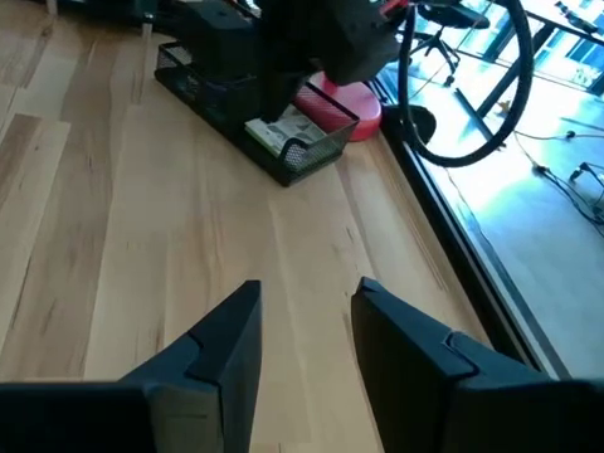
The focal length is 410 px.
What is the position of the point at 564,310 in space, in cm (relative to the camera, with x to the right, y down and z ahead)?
(120.9, 38.8, 196.0)

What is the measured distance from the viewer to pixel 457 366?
2.55 inches

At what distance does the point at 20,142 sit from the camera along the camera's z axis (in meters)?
0.312

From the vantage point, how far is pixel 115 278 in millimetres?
267

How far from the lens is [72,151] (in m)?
0.326

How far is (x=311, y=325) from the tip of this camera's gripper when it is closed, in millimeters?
201

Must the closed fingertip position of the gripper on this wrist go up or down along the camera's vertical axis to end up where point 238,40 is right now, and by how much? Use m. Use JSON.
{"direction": "up", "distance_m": 0.150}

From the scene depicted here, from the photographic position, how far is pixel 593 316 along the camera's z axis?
200.8cm

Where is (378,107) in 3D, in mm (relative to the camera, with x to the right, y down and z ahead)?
(96, -152, 531)

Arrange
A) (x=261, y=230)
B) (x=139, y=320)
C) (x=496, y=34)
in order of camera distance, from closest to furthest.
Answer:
(x=139, y=320) < (x=261, y=230) < (x=496, y=34)

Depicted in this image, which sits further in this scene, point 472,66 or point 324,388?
point 472,66

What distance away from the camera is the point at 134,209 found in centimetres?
31.1

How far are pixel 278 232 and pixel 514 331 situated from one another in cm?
21.6

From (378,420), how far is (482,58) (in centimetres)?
421.6

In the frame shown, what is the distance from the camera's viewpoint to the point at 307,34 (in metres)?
0.294

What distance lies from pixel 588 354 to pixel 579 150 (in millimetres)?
2156

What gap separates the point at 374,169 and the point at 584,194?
299.0cm

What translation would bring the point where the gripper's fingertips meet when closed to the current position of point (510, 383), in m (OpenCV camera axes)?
(0.026, 0.004, -0.049)

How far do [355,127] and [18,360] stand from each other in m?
0.374

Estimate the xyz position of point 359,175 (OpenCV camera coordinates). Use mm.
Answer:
(63, -57, 462)

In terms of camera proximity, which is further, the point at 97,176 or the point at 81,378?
the point at 97,176

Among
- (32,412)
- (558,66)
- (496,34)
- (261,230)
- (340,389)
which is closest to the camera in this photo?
(32,412)

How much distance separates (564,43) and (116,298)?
4.560 m

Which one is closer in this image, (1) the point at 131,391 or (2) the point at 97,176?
(1) the point at 131,391

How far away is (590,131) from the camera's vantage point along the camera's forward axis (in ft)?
12.425

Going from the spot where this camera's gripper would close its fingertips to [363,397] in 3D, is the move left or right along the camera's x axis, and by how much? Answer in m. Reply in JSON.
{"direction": "right", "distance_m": 0.038}

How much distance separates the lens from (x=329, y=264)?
351 mm
